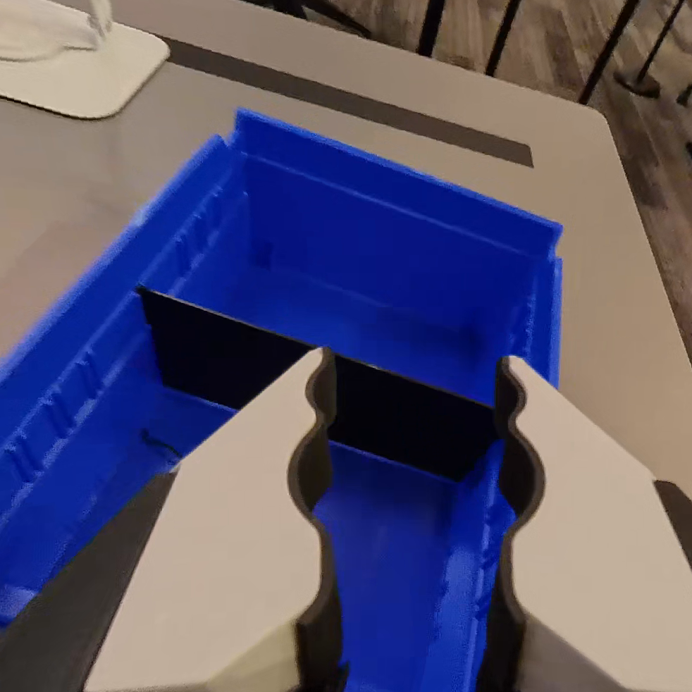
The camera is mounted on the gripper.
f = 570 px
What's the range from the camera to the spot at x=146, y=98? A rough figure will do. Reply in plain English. Roughly 56 centimeters from the viewpoint.
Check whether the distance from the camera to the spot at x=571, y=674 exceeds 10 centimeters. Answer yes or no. no
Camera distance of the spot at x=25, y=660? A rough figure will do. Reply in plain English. It's roughly 7 centimeters from the lens.
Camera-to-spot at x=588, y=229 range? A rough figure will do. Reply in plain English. The spot at x=588, y=229 sits about 55 centimeters away.
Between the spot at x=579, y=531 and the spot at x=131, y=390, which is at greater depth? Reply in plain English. I'd go with the spot at x=131, y=390.
